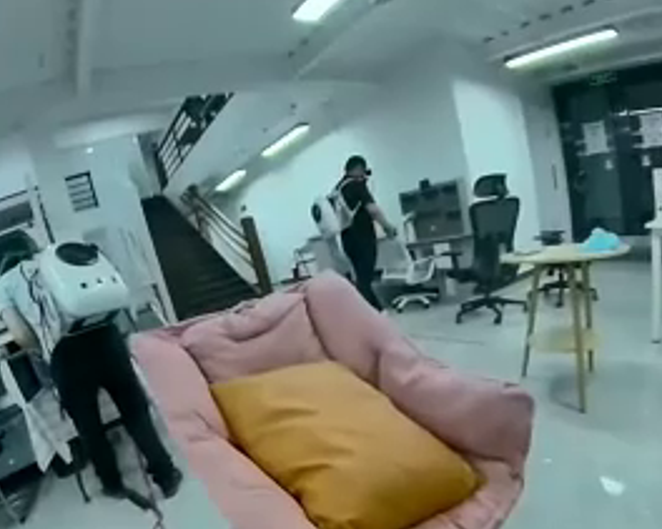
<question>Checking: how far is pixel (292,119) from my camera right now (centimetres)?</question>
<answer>The distance between the lens and pixel (292,119) is 545.1 centimetres.</answer>
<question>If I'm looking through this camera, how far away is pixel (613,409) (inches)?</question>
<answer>Looking through the camera, pixel (613,409) is about 55.2 inches away.</answer>
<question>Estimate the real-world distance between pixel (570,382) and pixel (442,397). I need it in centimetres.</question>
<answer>The straight-line distance between pixel (570,382) and pixel (442,397) is 145.4 centimetres.</answer>
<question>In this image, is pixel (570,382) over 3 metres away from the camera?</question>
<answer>Nope.</answer>
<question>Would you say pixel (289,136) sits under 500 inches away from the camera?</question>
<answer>Yep.</answer>
